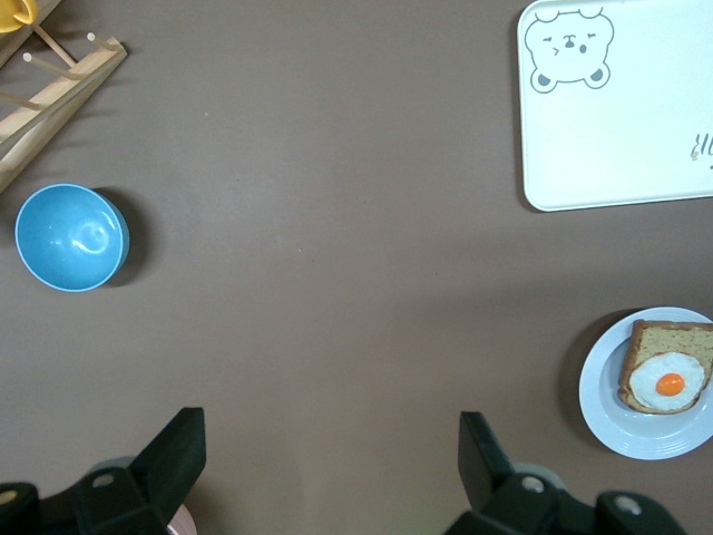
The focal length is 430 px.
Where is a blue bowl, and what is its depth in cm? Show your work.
Position in the image: (70, 233)
Endpoints: (41, 281), (99, 195)
Span in pixels = sqrt((99 - 41)**2 + (281 - 195)**2) = 104 px
Real span ~ 13.2 cm
Distance from the camera = focal length * real span / span in pixels = 430 * 13.2 / 104 = 54.6 cm
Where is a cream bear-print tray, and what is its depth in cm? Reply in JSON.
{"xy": [617, 73], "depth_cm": 56.0}
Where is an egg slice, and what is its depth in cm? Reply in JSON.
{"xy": [666, 381], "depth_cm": 57.6}
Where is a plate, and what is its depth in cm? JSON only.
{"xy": [637, 435], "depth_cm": 60.5}
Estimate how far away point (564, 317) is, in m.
0.608
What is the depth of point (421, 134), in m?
0.572
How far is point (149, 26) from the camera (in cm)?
55.1
